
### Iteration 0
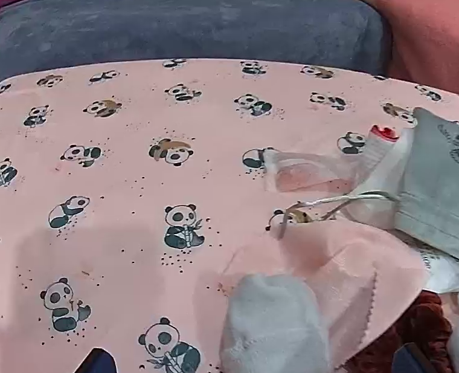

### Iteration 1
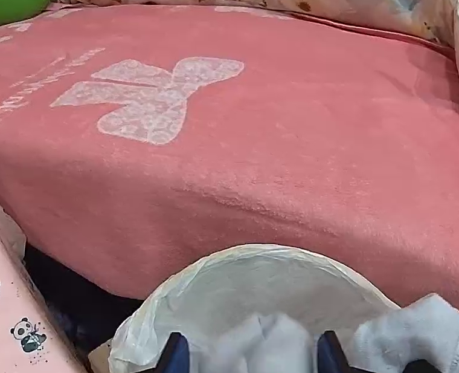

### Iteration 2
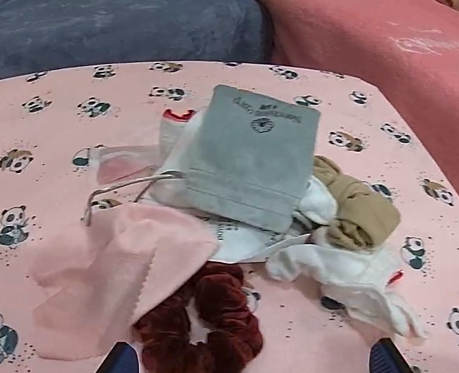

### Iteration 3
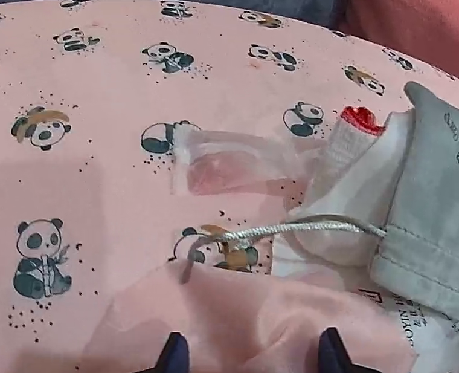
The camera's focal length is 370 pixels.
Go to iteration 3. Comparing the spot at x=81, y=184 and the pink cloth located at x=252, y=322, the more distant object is the spot at x=81, y=184.
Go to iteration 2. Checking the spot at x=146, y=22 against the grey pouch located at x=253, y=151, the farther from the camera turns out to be the spot at x=146, y=22.
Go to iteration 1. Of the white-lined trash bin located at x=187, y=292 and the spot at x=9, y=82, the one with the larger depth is the spot at x=9, y=82.
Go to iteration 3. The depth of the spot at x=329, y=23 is 61.2 centimetres.
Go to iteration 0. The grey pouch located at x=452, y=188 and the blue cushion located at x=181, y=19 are 45.3 centimetres apart.
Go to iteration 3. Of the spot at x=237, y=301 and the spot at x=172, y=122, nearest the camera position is the spot at x=237, y=301.
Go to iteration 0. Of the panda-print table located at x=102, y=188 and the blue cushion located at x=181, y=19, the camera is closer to the panda-print table.
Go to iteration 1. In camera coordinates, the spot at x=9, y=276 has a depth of 31.4 centimetres.
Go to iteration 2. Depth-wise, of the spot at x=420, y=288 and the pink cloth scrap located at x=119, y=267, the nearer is the pink cloth scrap located at x=119, y=267.
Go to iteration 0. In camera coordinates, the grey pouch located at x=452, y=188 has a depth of 19.8 centimetres.
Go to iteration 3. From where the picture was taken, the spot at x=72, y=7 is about 26.0 centimetres away.
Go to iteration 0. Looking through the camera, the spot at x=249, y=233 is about 23.2 centimetres away.
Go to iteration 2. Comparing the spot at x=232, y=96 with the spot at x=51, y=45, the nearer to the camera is the spot at x=232, y=96.
